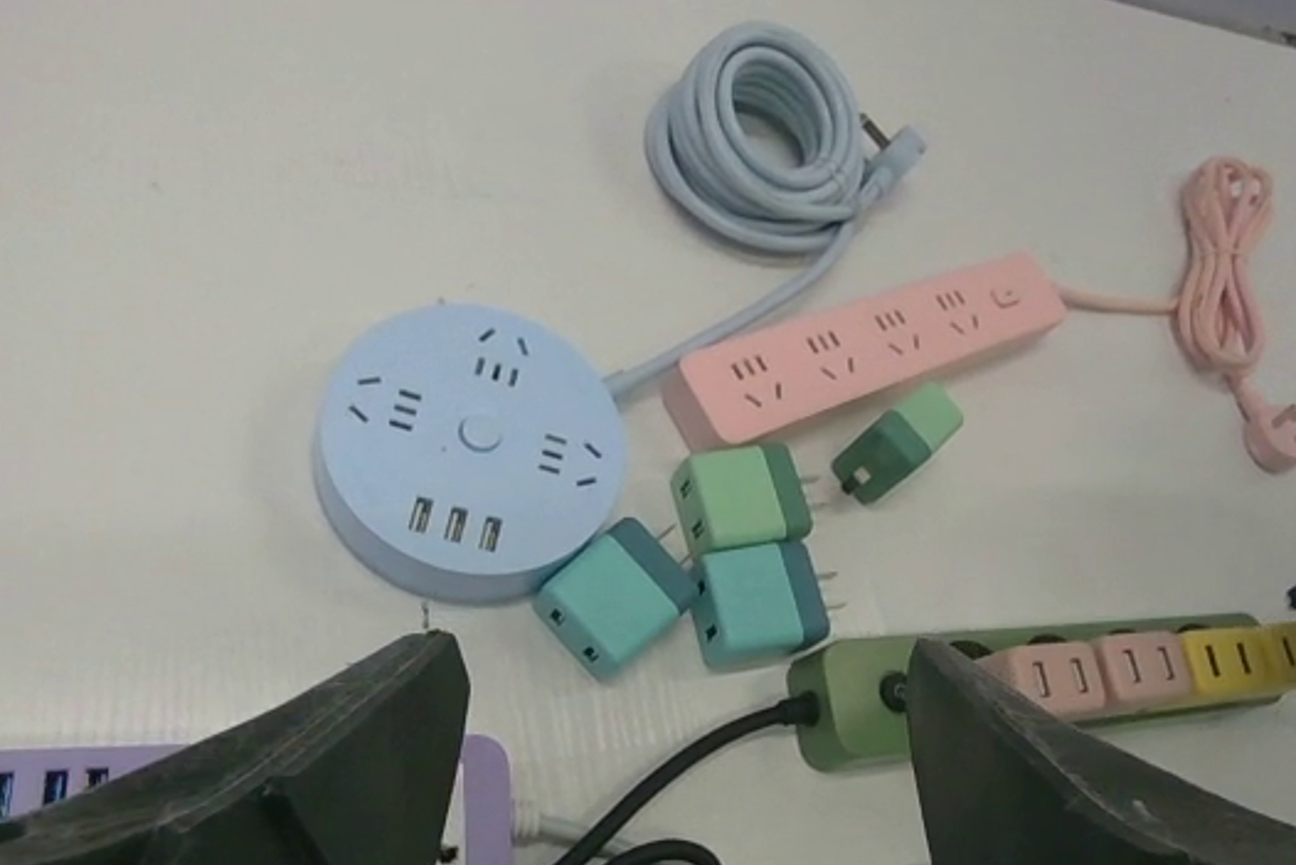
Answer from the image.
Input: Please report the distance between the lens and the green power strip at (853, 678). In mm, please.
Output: Roughly 362 millimeters.
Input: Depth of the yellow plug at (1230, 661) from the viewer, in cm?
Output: The camera is 37.6 centimeters from the yellow plug at (1230, 661).
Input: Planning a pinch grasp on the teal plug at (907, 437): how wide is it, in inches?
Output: The teal plug at (907, 437): about 1.0 inches.
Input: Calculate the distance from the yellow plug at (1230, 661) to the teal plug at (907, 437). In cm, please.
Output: Close to 15.4 centimeters.
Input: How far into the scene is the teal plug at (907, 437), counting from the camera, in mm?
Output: About 401 millimeters.
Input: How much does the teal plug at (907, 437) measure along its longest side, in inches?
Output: I'd say 2.3 inches.
